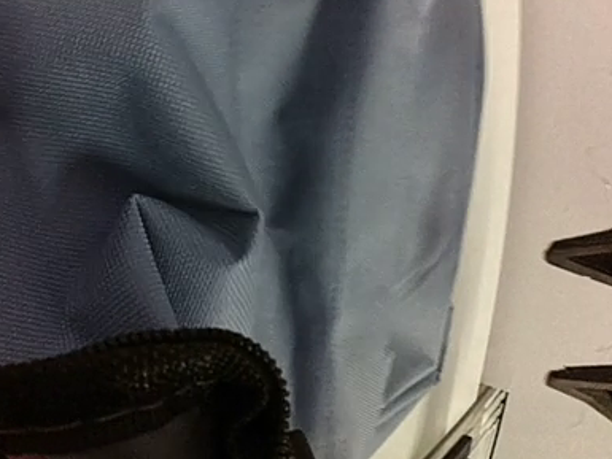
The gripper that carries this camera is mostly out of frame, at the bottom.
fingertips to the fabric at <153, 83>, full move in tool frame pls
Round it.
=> left 0.03 m; up 0.05 m; forward 0.06 m
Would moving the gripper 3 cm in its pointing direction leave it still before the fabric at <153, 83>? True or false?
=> true
